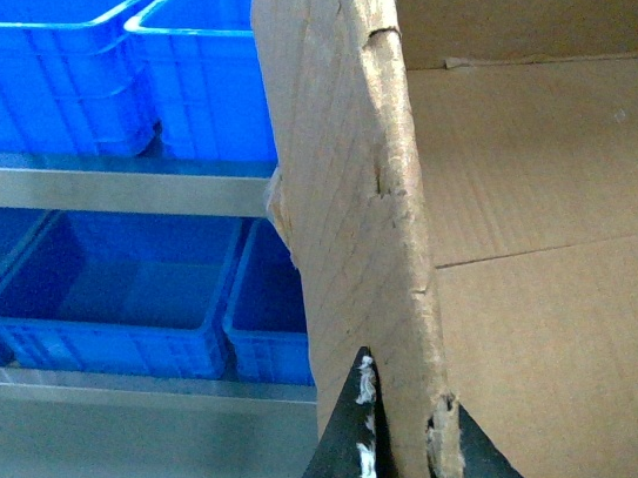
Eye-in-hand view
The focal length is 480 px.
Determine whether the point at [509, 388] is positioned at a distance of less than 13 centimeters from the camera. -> No.
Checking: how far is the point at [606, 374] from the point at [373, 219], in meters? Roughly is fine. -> Best guess: 0.24 meters.
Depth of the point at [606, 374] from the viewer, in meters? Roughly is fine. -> Roughly 0.25 meters.
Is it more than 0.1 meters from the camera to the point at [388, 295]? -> No.
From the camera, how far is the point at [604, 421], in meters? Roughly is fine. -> The camera is 0.24 meters from the point at [604, 421].
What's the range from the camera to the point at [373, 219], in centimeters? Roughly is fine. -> Approximately 8 centimeters.
